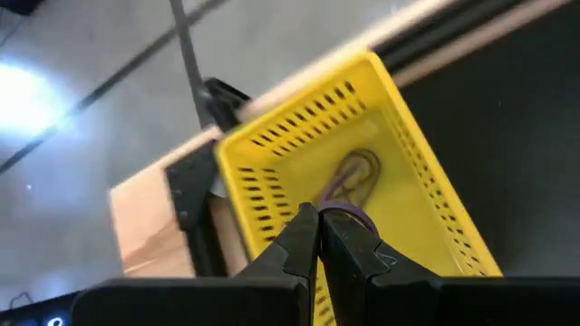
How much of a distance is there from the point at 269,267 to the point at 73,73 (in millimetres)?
2455

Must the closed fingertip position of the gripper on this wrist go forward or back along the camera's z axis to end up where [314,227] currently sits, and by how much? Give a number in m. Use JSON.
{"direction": "back", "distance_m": 0.026}

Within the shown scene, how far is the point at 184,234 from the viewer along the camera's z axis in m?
0.24

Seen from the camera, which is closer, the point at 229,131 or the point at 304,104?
the point at 304,104

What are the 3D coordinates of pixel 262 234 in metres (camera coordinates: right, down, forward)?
(-0.018, 0.041, 0.178)

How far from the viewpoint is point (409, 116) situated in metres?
0.14

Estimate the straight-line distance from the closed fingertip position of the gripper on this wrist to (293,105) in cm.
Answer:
8.1

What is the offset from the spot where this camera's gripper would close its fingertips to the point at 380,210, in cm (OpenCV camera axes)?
(4.7, 1.0, 8.1)

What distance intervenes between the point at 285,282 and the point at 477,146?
0.586 feet

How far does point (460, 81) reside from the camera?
0.591 ft

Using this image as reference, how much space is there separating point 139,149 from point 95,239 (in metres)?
0.62

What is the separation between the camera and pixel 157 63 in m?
1.56

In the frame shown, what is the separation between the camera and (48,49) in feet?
6.93

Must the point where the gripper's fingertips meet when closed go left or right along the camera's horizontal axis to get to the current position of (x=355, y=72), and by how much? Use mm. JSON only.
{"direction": "right", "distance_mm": 24}

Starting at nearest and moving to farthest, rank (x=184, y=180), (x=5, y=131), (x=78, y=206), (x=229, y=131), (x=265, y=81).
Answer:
(x=229, y=131)
(x=184, y=180)
(x=265, y=81)
(x=78, y=206)
(x=5, y=131)

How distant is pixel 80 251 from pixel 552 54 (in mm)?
2227

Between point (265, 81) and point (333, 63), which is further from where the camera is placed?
point (265, 81)

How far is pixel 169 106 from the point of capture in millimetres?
1494

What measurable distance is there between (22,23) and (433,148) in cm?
327.3

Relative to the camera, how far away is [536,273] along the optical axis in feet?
0.51

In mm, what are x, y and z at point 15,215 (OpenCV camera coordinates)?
(-2045, 369, 2149)

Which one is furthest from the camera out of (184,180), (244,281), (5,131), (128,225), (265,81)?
(5,131)

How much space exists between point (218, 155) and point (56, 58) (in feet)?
8.48

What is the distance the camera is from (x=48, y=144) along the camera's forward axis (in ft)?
6.63

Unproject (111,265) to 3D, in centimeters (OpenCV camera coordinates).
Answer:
(-100.5, 55.5, 161.9)

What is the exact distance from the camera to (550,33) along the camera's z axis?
16.3 cm

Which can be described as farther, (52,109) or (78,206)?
(52,109)
